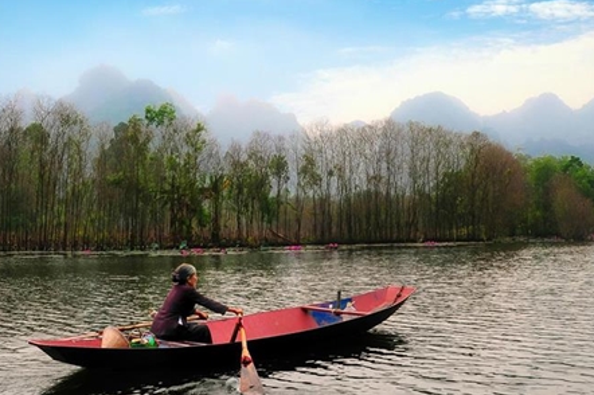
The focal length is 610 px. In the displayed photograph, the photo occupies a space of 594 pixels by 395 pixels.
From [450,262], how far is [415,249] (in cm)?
2050

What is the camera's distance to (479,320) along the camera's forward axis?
61.3 feet

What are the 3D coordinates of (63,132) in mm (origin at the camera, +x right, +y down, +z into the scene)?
(-24176, -6714, 65381)

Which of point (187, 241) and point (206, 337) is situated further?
point (187, 241)

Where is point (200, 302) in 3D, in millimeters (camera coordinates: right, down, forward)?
(-2052, 2274, 13131)

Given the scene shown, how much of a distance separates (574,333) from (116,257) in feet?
143

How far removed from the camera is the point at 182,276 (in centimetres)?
1333

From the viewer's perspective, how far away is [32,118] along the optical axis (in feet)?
220

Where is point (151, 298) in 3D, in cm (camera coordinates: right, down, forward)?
(-576, 404, 2439)

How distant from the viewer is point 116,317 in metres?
19.8

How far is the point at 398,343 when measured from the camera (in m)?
15.6

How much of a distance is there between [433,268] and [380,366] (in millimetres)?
25781

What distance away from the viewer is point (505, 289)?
26.0 meters

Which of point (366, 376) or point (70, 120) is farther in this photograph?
point (70, 120)

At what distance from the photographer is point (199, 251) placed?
60004 mm

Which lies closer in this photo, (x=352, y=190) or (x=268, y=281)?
(x=268, y=281)

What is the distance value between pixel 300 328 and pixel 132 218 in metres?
52.9

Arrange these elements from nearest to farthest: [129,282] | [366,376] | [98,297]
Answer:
1. [366,376]
2. [98,297]
3. [129,282]

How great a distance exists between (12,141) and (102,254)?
53.3ft

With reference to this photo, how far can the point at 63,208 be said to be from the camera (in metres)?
66.9

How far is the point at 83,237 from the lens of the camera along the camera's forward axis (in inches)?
2548

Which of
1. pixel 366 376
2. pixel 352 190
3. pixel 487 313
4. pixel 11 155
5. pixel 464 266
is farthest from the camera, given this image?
pixel 352 190

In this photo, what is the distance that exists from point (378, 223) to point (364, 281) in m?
47.5
